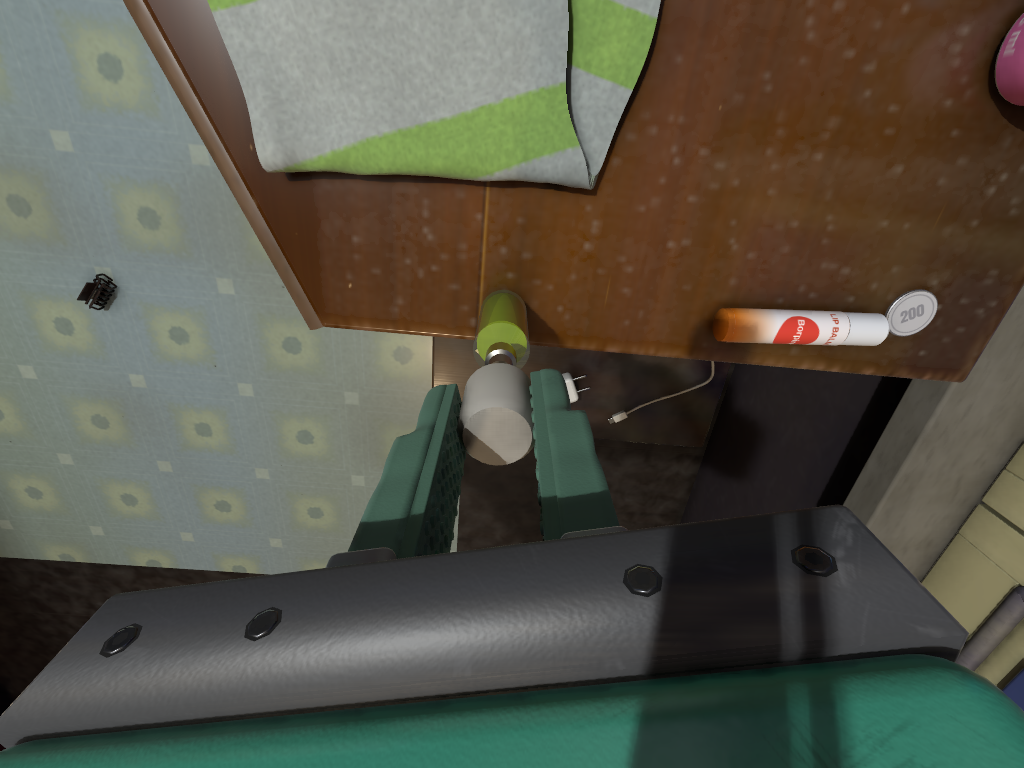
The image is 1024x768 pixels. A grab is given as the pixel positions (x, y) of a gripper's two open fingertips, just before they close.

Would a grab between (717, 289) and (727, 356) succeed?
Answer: Yes

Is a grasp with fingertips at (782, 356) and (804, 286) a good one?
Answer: Yes

